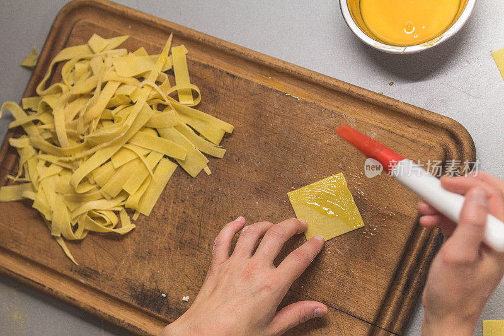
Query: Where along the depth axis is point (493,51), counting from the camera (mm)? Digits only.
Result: 506
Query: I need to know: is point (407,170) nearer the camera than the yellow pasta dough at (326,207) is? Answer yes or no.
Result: Yes
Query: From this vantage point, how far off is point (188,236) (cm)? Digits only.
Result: 50.1
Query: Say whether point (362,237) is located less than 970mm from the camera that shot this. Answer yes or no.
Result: Yes
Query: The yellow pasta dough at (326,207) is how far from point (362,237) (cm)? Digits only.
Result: 3.9
